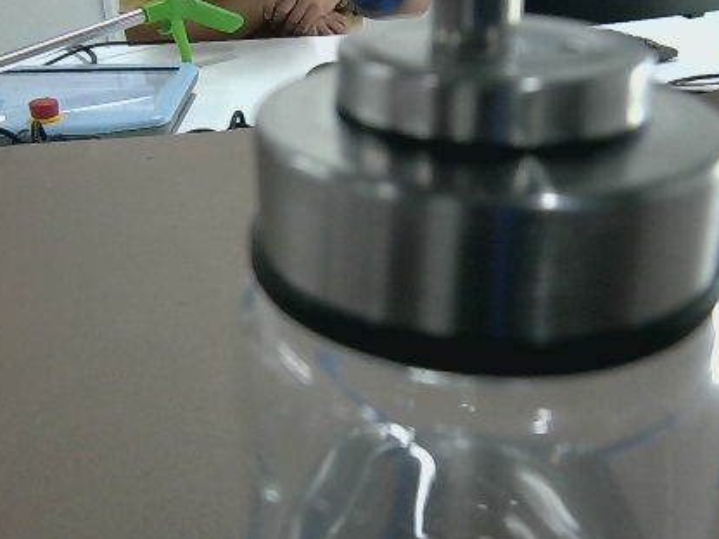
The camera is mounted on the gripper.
Of point (253, 37) and point (381, 230), the camera is closer to point (381, 230).
In the real scene, point (253, 37) and point (237, 187) are separated by 0.797 m, point to point.
Between point (177, 534) and point (237, 187), the one closer to the camera is point (177, 534).
Between point (230, 240) and point (438, 21), the more distant from the lens is point (230, 240).
The distance of point (177, 534) from point (379, 63) is about 0.184 m.
As the crow flies, point (381, 230) to point (230, 240) is 0.193 m.
